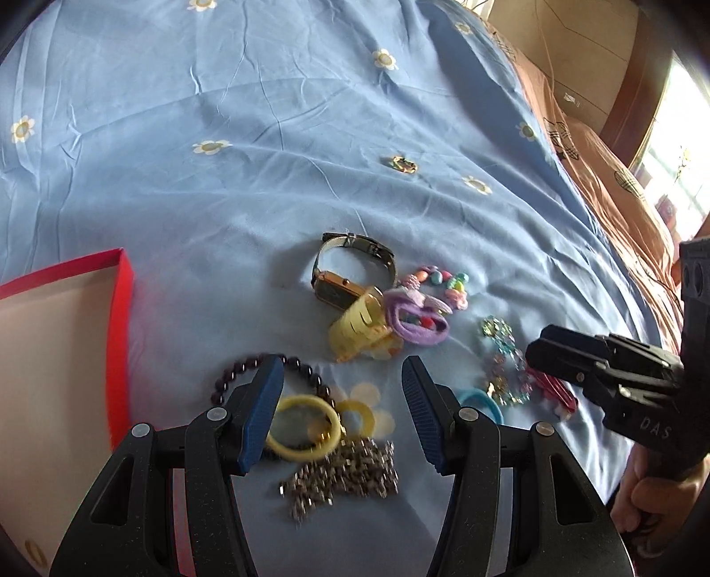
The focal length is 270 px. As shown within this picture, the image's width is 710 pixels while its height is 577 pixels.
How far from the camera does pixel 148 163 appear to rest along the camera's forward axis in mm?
226

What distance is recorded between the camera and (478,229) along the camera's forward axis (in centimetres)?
23.7

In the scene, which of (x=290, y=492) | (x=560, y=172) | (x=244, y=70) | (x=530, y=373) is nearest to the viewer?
(x=290, y=492)

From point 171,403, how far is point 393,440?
0.123 m

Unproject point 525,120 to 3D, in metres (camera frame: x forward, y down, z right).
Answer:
(0.383, -0.351, 0.376)

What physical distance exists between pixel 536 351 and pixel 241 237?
209 mm

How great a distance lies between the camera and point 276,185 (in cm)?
22.5

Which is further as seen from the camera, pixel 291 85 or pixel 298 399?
pixel 291 85

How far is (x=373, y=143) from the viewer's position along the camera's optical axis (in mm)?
319

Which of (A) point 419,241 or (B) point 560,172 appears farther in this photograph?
(B) point 560,172

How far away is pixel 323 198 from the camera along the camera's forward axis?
22.3 centimetres

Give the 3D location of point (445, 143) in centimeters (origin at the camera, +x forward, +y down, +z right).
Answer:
(39.6, -25.5, 17.8)

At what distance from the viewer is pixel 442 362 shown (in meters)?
0.158

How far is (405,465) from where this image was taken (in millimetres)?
120

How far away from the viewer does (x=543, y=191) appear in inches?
15.34

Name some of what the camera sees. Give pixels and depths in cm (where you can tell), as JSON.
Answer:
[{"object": "yellow ring", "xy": [301, 428]}, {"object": "red box", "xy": [121, 332], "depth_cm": 12.4}]

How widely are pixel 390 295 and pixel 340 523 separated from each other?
125 millimetres

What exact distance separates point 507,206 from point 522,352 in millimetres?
201
